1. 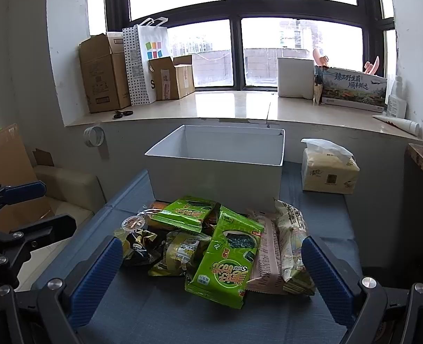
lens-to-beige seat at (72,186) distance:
89.5 cm.
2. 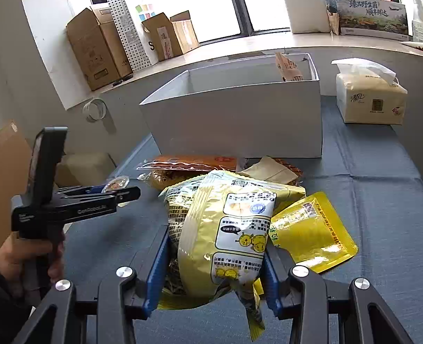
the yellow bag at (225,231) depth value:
9.3 cm.
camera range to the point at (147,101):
36.0 cm.
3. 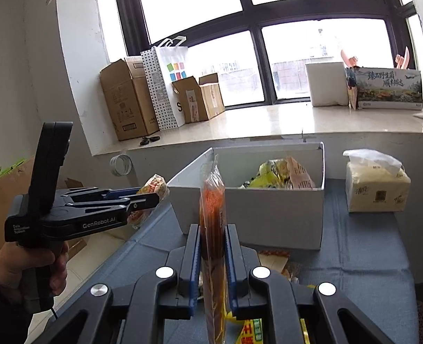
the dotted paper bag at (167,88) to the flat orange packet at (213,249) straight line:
91.5 cm.
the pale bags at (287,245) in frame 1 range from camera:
29.3 cm.
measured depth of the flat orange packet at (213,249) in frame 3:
10.1 cm.
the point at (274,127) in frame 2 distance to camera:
28.8 cm.
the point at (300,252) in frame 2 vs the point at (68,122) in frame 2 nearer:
The point at (300,252) in frame 2.
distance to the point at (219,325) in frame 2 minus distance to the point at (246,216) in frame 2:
6.1 cm.
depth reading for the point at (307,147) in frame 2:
29.0 cm.
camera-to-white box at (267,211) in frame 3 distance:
32.4 cm.
